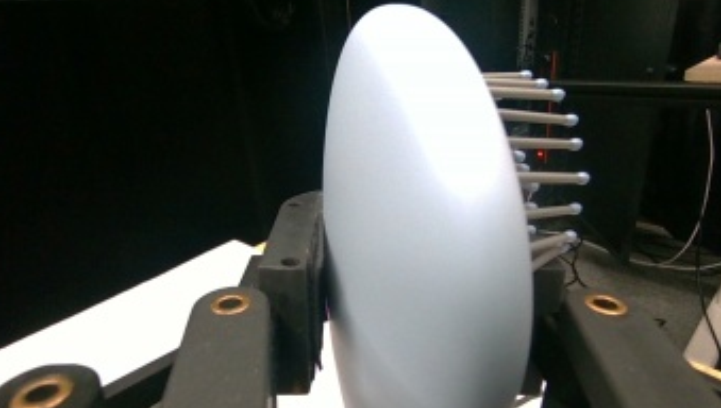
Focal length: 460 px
Measured from the camera, pixel 198,232 is 48.3 inches away.
Measured from the camera, pixel 458,226 is 2.5 inches away.
Measured from the camera, the brush located at 424,275 is 2.6 inches away.
Measured from the camera, pixel 615,28 is 57.9 inches away.
Measured from the camera, pixel 369,349 is 3.0 inches away.
Measured from the camera, pixel 379,330 is 2.9 inches away.
From the camera's viewpoint, the farther of pixel 32,387 and pixel 20,47 is pixel 20,47.
Straight-line distance, the brush located at 424,275 to pixel 379,330: 0.6 inches.
